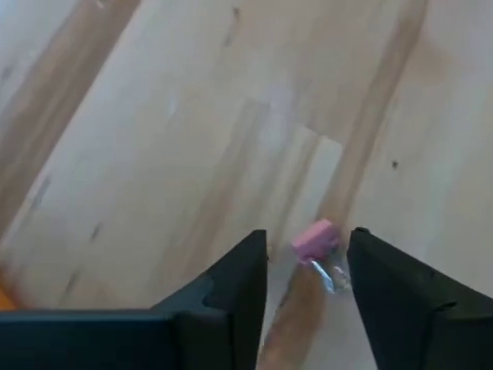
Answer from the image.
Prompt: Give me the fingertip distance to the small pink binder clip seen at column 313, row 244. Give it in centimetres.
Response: 0.5 cm

